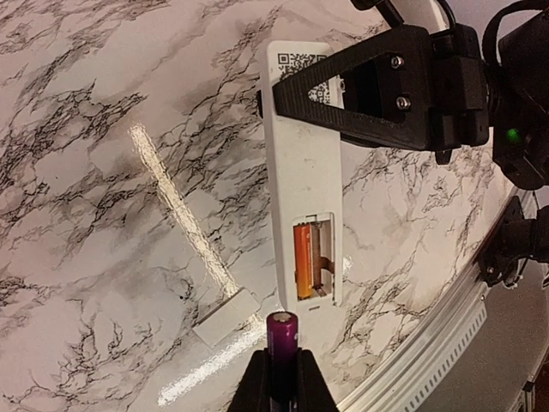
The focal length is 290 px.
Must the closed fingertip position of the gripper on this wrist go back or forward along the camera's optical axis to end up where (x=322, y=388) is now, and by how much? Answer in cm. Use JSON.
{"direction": "back", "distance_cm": 2.6}

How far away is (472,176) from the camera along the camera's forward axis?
0.390 metres

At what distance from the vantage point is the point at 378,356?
0.302m

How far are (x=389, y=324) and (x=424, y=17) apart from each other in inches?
12.17

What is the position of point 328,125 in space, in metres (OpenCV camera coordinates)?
(0.023, -0.041, 0.131)

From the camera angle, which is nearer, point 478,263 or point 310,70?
point 310,70

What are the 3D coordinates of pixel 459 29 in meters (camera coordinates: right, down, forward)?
(0.088, -0.089, 0.104)

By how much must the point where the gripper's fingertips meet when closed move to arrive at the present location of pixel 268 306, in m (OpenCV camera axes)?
(-0.011, 0.035, 0.169)

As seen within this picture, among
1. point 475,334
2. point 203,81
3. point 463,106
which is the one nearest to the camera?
point 463,106

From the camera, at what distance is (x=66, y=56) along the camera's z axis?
20.8cm

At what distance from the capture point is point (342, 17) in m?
0.326

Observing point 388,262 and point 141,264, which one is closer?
point 141,264

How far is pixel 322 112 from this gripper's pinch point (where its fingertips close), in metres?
0.106

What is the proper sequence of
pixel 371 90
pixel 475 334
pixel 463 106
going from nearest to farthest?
pixel 463 106, pixel 371 90, pixel 475 334

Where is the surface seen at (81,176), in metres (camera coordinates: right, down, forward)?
(-0.174, -0.031, 0.212)

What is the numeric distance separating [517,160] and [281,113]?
0.191m

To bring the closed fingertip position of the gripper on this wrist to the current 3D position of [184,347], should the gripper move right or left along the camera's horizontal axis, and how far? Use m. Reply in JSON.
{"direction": "left", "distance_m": 0.087}

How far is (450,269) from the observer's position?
1.163 feet

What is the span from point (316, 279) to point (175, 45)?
0.259 metres

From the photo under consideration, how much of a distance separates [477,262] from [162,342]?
1.461 ft

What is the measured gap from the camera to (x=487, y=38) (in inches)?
5.46

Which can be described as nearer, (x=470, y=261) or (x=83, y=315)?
(x=83, y=315)

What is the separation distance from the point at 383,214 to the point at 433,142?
193mm

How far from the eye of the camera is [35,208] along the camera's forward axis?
19.5 centimetres

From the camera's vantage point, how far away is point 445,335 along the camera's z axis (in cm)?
34.5

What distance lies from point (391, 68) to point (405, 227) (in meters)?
0.241

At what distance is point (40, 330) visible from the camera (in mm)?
186
